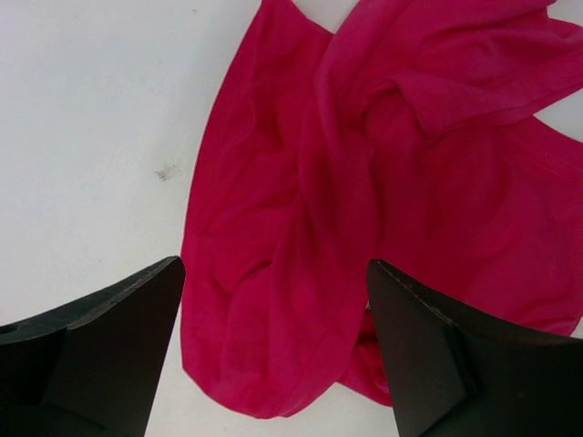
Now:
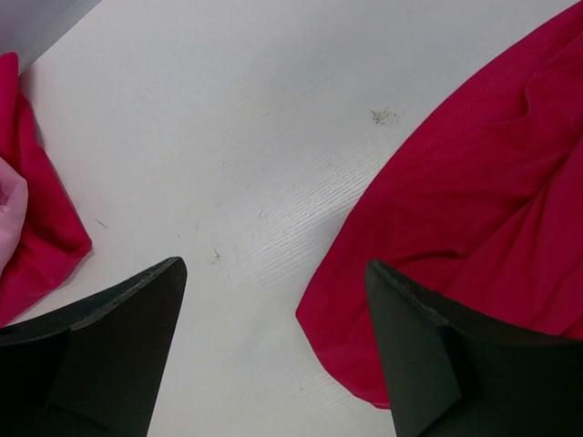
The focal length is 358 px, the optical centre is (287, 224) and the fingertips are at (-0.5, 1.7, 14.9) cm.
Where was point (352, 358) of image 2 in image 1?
[242, 385]
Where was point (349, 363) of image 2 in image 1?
[242, 389]
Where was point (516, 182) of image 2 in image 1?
[281, 181]
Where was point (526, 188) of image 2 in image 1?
[289, 183]
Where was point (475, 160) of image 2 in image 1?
[246, 175]
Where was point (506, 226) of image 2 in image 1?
[287, 224]
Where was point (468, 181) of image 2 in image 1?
[249, 196]
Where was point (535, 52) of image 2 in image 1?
[247, 64]
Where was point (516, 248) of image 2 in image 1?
[299, 241]
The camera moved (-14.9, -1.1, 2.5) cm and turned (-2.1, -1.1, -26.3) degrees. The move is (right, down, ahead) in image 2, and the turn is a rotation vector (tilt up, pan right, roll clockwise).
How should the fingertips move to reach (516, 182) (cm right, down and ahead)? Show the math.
In image 1: (281, 181)
Lens distortion: small
With the camera's turn undone = (281, 181) rotated by (2.1, 1.1, 26.3) degrees = (310, 171)
Shift in x = 310 - 516 = -206 px
Pixels from centre = 310 - 287 = 23 px
Depth = (focal length * move right - pixels from centre * move ahead) / shift = (358 * (-14.9) - 23 * 2.5) / (-206) = (-5334.2 - 57.5) / (-206) = -5391.7 / (-206) = 26.2 cm
Right of the camera ≈ 17.0 cm
Down from the camera ≈ -3.1 cm
Offset = (right, down, depth) - fingertips = (17.0, -3.1, 26.2) - (-0.5, 1.7, 14.9) = (17.5, -4.8, 11.3) cm
Between the fingers? no
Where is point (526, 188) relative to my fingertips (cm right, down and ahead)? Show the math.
In image 1: (289, 183)
Lens distortion: small
With the camera's turn undone = (289, 183) rotated by (2.1, 1.1, 26.3) degrees = (317, 177)
Shift in x = 317 - 526 = -209 px
Pixels from centre = 317 - 287 = 30 px
Depth = (focal length * move right - pixels from centre * move ahead) / shift = (358 * (-14.9) - 30 * 2.5) / (-209) = (-5334.2 - 75) / (-209) = -5409.2 / (-209) = 25.9 cm
Right of the camera ≈ 17.6 cm
Down from the camera ≈ -2.6 cm
Offset = (right, down, depth) - fingertips = (17.6, -2.6, 25.9) - (-0.5, 1.7, 14.9) = (18.1, -4.3, 11.0) cm
Between the fingers? no
